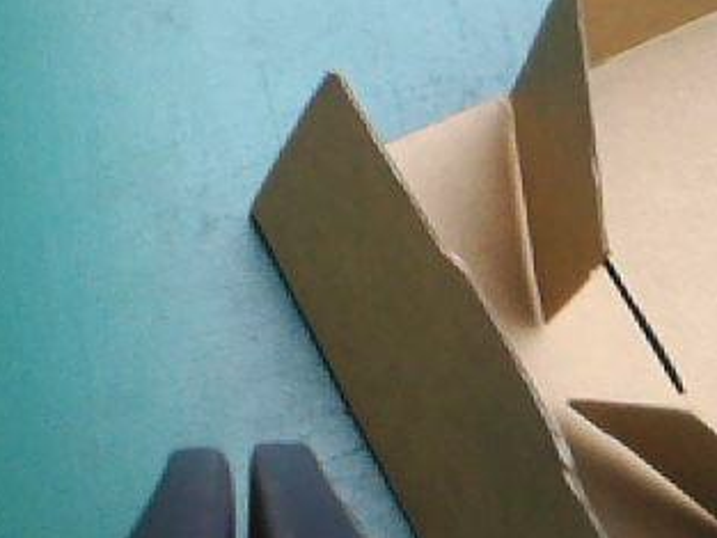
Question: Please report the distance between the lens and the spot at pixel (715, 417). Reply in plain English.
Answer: Close to 40.3 centimetres.

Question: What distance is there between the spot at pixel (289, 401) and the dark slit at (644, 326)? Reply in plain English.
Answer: My estimate is 12.7 centimetres.

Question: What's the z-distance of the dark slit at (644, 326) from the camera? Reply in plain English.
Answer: Roughly 40.9 centimetres.

